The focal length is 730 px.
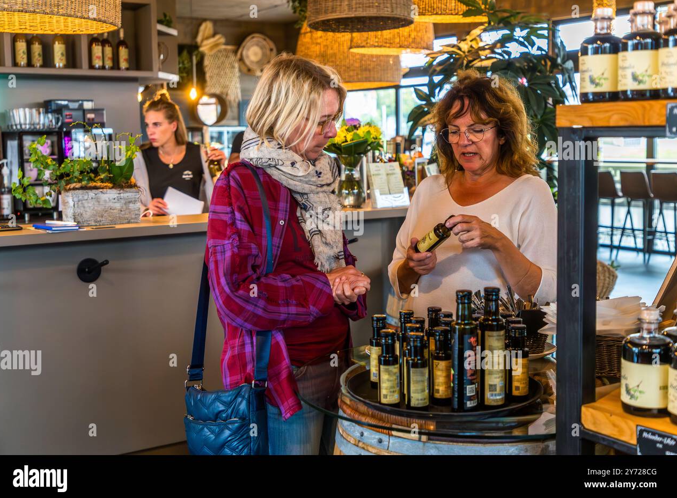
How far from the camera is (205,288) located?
6.74ft

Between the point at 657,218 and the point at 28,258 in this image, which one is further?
the point at 657,218

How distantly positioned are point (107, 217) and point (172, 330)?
0.57m

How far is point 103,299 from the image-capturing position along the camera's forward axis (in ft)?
9.73

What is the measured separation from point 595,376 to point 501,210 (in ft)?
3.77

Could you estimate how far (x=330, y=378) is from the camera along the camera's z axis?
1845 millimetres

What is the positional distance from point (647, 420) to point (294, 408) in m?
0.97

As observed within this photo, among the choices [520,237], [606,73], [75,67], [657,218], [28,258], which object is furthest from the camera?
[657,218]

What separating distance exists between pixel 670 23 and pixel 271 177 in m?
1.08

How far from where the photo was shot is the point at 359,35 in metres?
3.99

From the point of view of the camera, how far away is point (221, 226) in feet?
6.01

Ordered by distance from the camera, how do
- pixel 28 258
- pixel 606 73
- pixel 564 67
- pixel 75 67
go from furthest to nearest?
pixel 75 67 → pixel 564 67 → pixel 28 258 → pixel 606 73

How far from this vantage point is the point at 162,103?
181 inches

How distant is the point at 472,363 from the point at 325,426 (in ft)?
2.40

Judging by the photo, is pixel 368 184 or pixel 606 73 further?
pixel 368 184

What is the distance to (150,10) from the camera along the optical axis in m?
5.77

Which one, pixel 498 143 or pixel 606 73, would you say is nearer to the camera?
pixel 606 73

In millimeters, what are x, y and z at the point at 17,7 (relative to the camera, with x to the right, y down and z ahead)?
(-1001, -751, 2256)

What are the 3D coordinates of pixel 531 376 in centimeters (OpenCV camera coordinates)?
(46, 31, 174)

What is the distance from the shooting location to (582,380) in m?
1.23

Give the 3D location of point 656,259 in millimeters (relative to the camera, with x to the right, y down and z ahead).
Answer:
(4027, 132, 9225)

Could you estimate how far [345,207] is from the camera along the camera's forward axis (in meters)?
3.72
